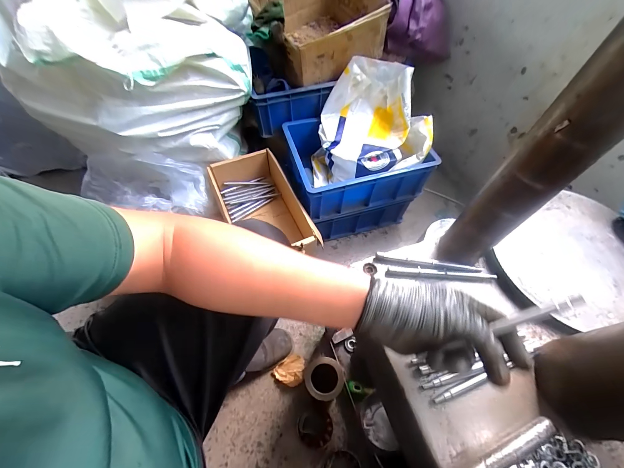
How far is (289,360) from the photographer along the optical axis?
75.6cm

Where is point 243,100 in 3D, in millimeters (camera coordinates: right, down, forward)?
(-191, -370, 780)

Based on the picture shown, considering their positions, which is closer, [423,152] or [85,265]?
[85,265]

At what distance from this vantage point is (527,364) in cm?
26.9

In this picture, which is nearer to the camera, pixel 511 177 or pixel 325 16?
pixel 511 177

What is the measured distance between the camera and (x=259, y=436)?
680 mm

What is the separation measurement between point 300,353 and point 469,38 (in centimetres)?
115.1

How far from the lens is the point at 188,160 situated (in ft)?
2.799

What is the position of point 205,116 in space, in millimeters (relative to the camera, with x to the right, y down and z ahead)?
(-284, -314, 752)

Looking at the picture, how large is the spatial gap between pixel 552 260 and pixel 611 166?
48.5cm

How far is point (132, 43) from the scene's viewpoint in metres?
0.593

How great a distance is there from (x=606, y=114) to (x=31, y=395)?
0.488 metres

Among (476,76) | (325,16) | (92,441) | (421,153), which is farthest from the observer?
(476,76)

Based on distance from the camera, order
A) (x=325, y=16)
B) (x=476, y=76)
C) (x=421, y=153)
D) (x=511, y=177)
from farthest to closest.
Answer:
(x=476, y=76), (x=325, y=16), (x=421, y=153), (x=511, y=177)

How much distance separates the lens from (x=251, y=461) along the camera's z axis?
2.154 feet

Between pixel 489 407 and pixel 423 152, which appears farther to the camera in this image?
pixel 423 152

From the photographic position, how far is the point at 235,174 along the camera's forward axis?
2.938 ft

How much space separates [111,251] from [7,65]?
0.703 metres

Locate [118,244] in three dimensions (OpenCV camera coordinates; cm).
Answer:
(-18.0, 1.0, 26.2)

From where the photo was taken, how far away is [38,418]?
0.204 meters

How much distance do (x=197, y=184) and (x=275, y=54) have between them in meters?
0.418

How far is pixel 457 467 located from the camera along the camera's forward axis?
1.024 ft

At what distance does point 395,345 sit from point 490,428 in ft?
0.576
